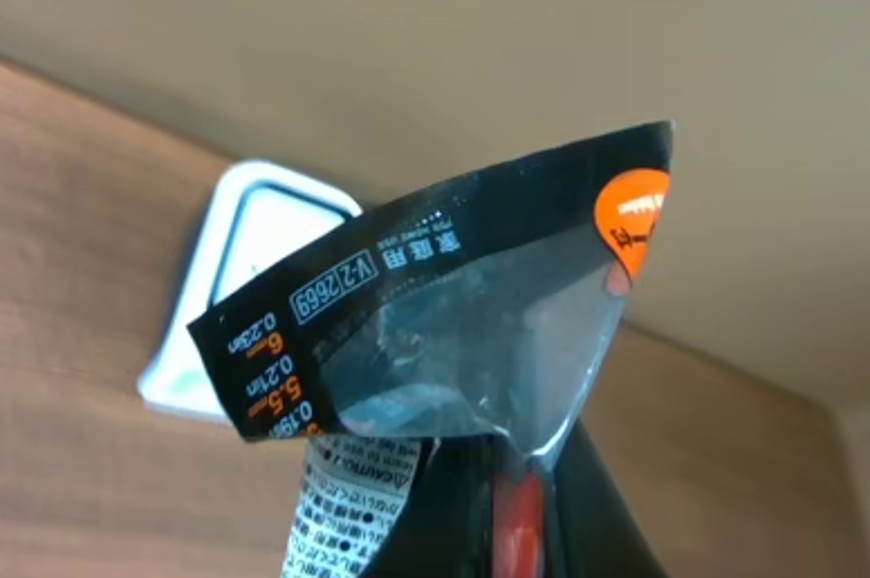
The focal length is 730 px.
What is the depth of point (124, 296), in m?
0.407
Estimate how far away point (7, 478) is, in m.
0.335
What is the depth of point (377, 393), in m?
0.094
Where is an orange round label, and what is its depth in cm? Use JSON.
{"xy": [633, 196], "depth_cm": 9.8}
